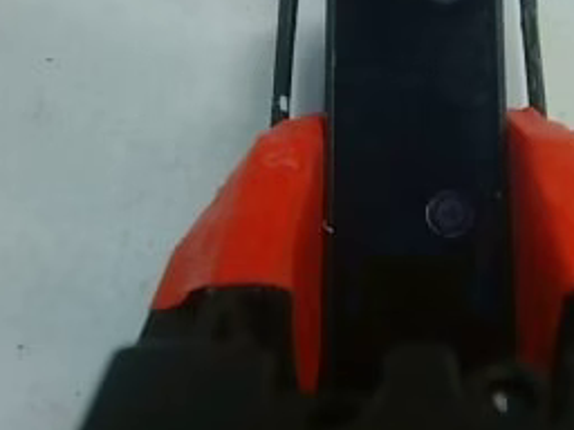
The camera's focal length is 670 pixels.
Prompt: what depth is the spot at (x=198, y=108) at
Measure in cm. No need to be exact. Digits only.
Response: 15

Prompt: Looking at this photo, what's the depth of the spot at (x=66, y=97)? Measure in cm. No need to be exact. Digits only.
Response: 15

Prompt: What's the range from the camera to the spot at (x=570, y=115)? Measure in cm. No need to be exact. Digits only.
Response: 13

Prompt: Report the depth value at the spot at (x=243, y=10). Measure in cm. No need to be exact. Digits only.
Response: 15

Prompt: distance the spot at (x=171, y=81) and the spot at (x=570, y=115)
Measure in cm. No need to be exact. Digits only.
Response: 8

Prompt: what is distance of the spot at (x=171, y=81) to the camera
Measure in cm. No need to be exact. Digits only.
Response: 15

Prompt: does the spot at (x=337, y=72) sit closer to the lens than the spot at (x=247, y=137) does
Response: Yes

Prompt: Now find how far the spot at (x=66, y=97) is from the spot at (x=337, y=72). Measure in cm. No need to be exact. Digits only.
Response: 7

